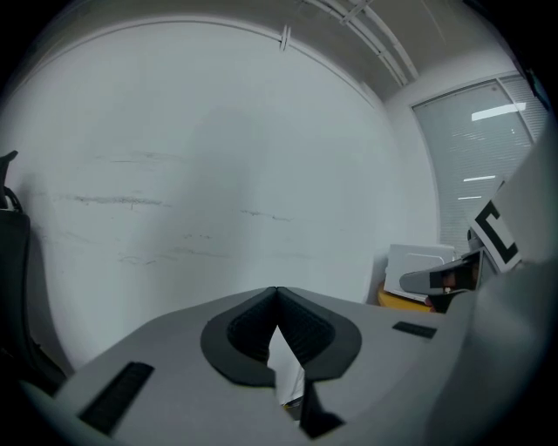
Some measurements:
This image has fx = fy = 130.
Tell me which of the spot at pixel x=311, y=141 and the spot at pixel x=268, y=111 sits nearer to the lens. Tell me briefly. The spot at pixel x=268, y=111 is closest.
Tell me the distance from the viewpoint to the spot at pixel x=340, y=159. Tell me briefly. The depth is 48.2 cm.
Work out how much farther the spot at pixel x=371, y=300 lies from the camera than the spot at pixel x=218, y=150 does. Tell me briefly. Roughly 34.9 cm farther from the camera.
